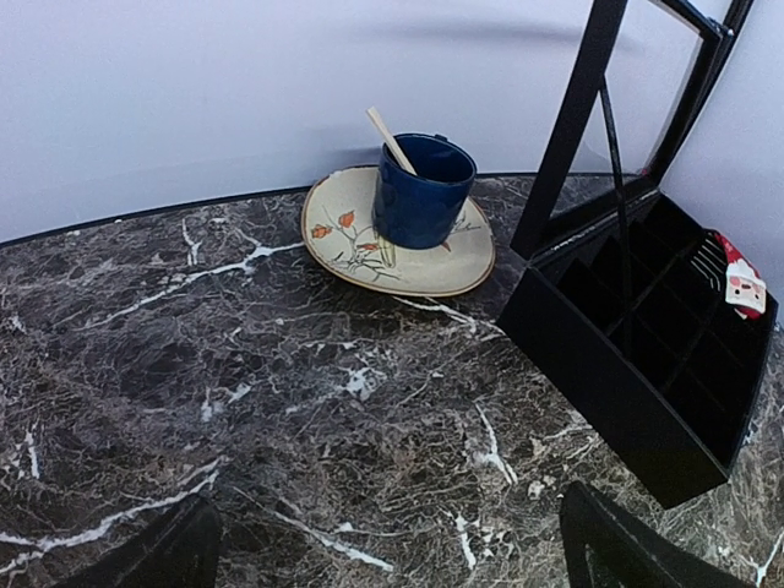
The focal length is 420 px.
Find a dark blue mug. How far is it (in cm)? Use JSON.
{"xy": [418, 207], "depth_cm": 36.9}
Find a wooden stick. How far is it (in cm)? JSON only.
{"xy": [374, 115], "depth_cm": 35.8}
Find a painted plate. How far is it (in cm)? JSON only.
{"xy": [341, 239], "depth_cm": 40.6}
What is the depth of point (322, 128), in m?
0.438
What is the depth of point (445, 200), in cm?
36.2
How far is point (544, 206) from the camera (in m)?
0.293
